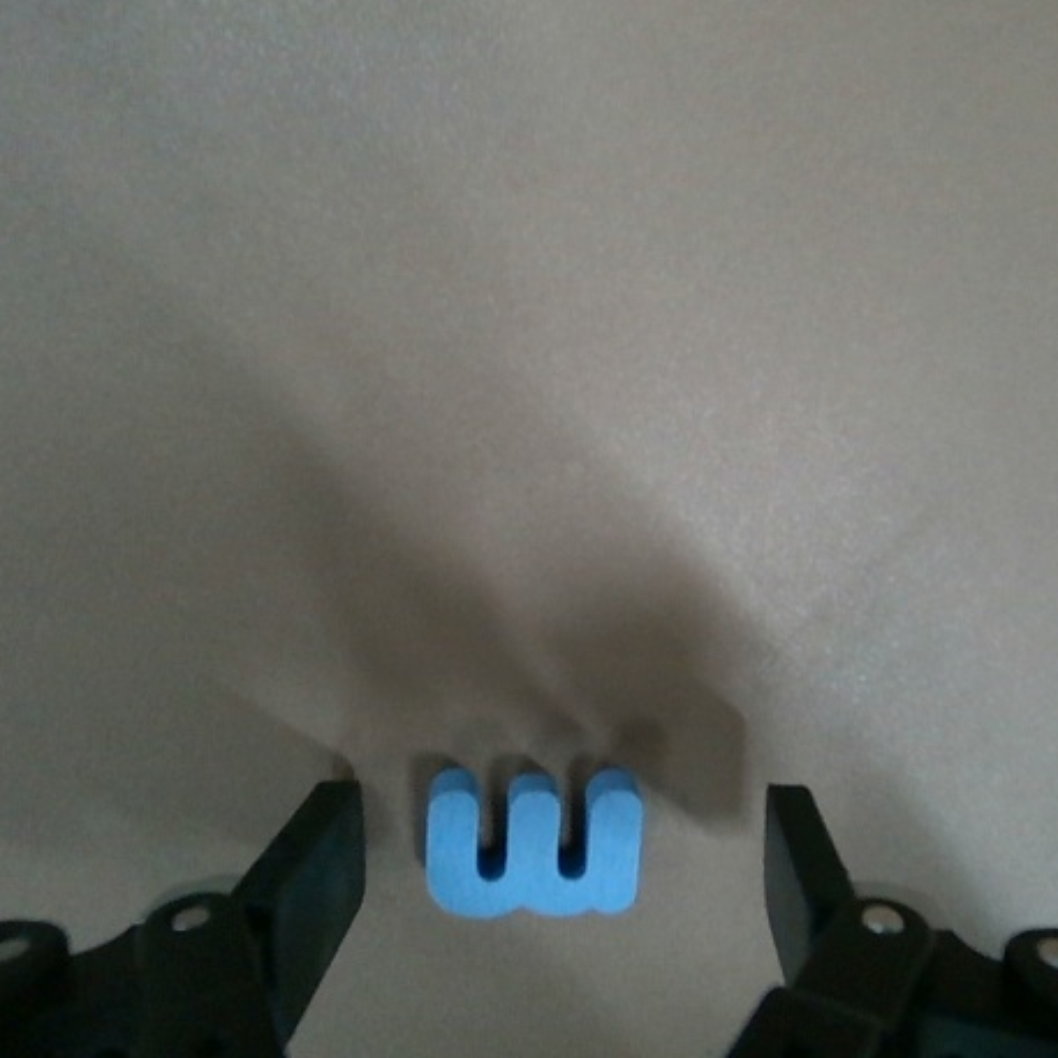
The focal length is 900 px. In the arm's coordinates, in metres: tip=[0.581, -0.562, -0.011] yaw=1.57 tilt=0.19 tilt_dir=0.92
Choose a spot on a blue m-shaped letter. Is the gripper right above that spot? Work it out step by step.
Blue m-shaped letter: pixel (526, 871)
Spot straight below the gripper: (562, 851)
Offset right in the picture ≈ -0.007 m
Offset up in the picture ≈ 0.003 m
Picture right, in the arm's axes = (cos(yaw), sin(yaw)) = (cos(1.57), sin(1.57)) = (0.001, 1.000)
Picture up, in the arm's axes = (-sin(yaw), cos(yaw)) = (-1.000, 0.001)
Move = offset right * picture right + offset up * picture up = -0.007 * (0.001, 1.000) + 0.003 * (-1.000, 0.001) = (-0.003, -0.007) m
New position = tip + move = (0.581, -0.562) + (-0.003, -0.007) = (0.578, -0.569) m
Length of the move = sqrt((-0.003)^2 + (-0.007)^2) = 0.008 m
Lined up (within 0.02 m)? 0.008 < 0.02, so yes
